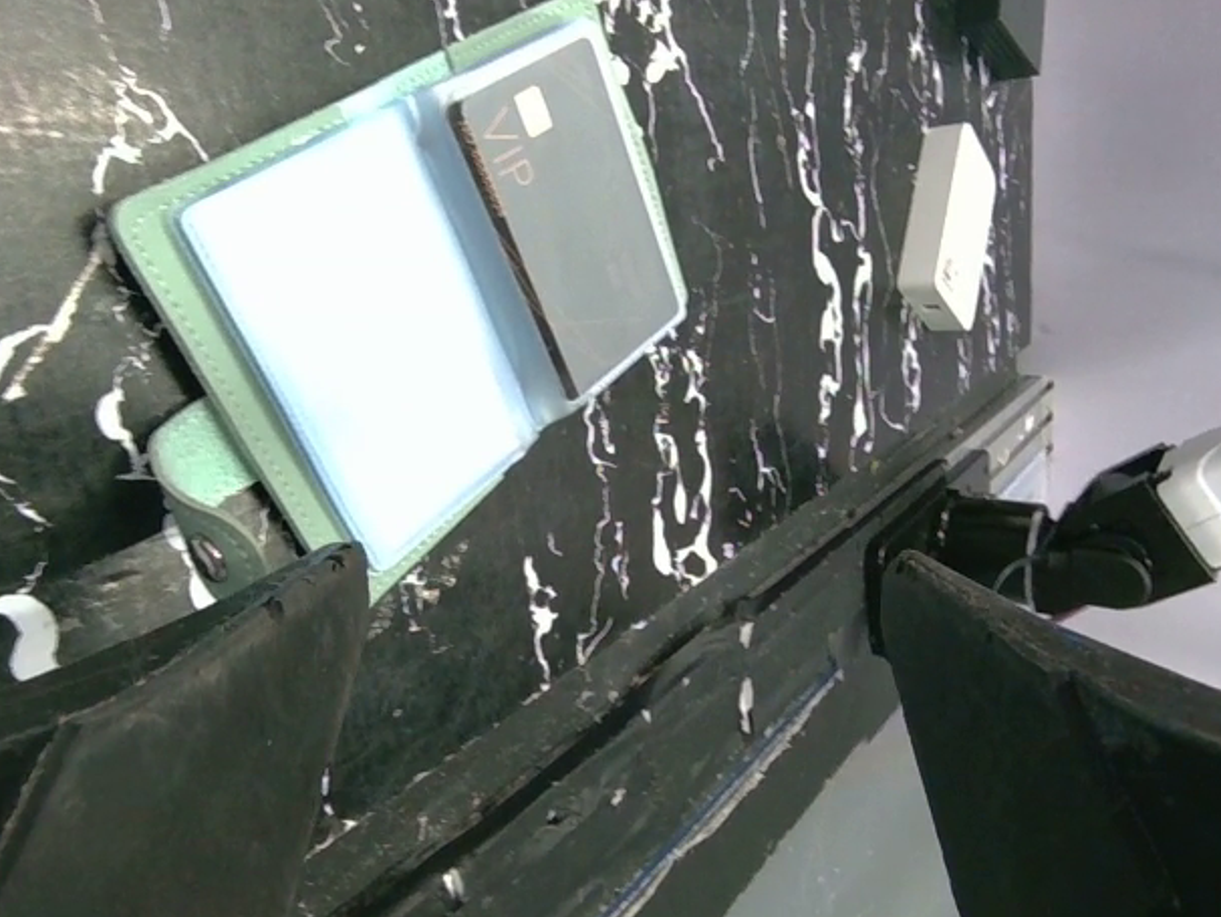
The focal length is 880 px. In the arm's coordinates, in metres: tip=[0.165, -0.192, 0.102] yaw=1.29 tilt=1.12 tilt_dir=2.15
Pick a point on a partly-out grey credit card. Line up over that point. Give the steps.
Partly-out grey credit card: at (534, 123)
Where the gripper would land: (337, 511)
Error right in the image ≈ 0.057 m
Error up in the image ≈ 0.095 m
Image right, in the arm's axes = (cos(yaw), sin(yaw)) = (cos(1.29), sin(1.29)) = (0.277, 0.961)
Image up, in the arm's axes = (-sin(yaw), cos(yaw)) = (-0.961, 0.277)
Move = error right * image right + error up * image up = 0.057 * (0.277, 0.961) + 0.095 * (-0.961, 0.277) = (-0.076, 0.081) m
Goal = tip + move = (0.165, -0.192) + (-0.076, 0.081) = (0.089, -0.111) m
Length of the move = sqrt((-0.076)^2 + 0.081^2) = 0.111 m
Lined up already (within 0.02 m)? 0.111 >= 0.02, so no
